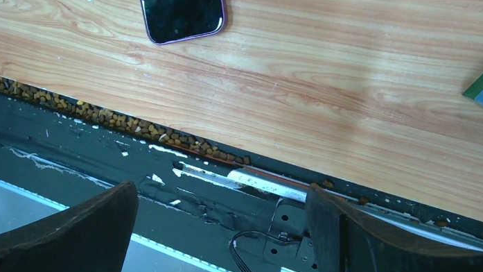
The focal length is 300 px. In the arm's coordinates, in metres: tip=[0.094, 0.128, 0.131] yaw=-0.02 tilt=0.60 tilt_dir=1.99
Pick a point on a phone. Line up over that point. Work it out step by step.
Phone: at (184, 14)
Where the gripper would land: (266, 128)
Error right in the picture ≈ -0.066 m
Error up in the picture ≈ 0.093 m
Picture right, in the arm's axes = (cos(yaw), sin(yaw)) = (cos(-0.02), sin(-0.02)) = (1.000, -0.020)
Picture up, in the arm's axes = (-sin(yaw), cos(yaw)) = (0.020, 1.000)
Move = error right * picture right + error up * picture up = -0.066 * (1.000, -0.020) + 0.093 * (0.020, 1.000) = (-0.064, 0.094) m
Goal = tip + move = (0.094, 0.128) + (-0.064, 0.094) = (0.030, 0.222) m
Length of the move = sqrt((-0.064)^2 + 0.094^2) = 0.114 m
Lined up already (within 0.02 m)? 0.114 >= 0.02, so no
